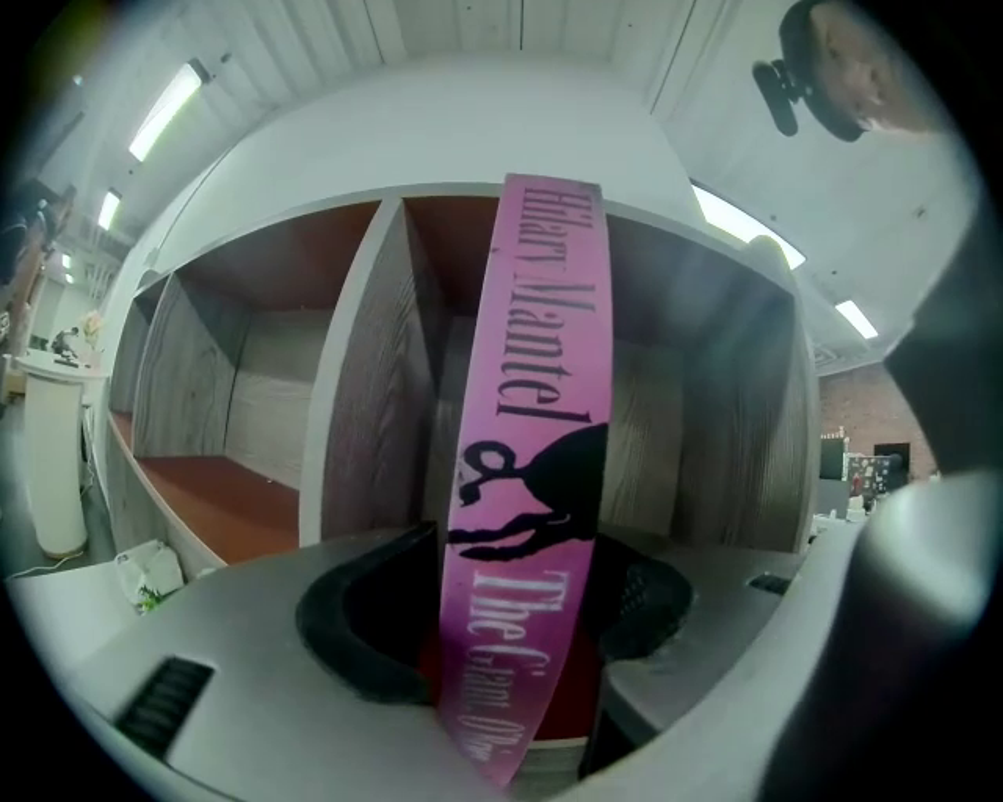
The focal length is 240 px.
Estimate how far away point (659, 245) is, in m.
0.10
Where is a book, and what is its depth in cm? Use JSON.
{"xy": [535, 390], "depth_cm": 5.6}
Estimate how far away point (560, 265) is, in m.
0.06
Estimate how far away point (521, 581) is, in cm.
4.0
